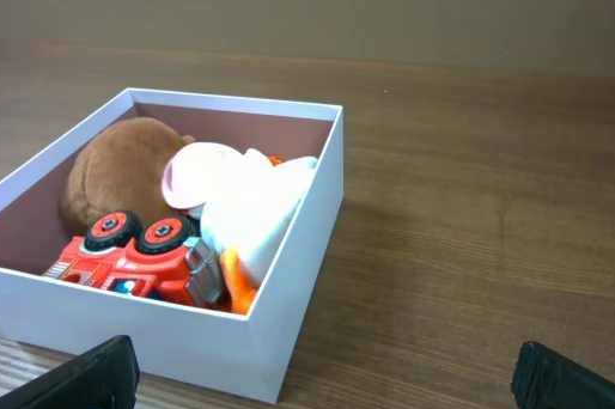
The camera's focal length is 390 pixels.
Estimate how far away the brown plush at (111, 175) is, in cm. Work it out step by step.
Physical size ≈ 5.9 cm
Endpoints: (74, 165), (160, 189)
Size in the image = √((160 - 74)² + (189 - 165)²) = 89 px
Distance from the camera = focal length × physical size / size in the image = 390 × 5.9 / 89 = 25.9 cm
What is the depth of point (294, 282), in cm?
22.5
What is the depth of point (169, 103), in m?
0.33
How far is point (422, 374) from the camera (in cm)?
23.5
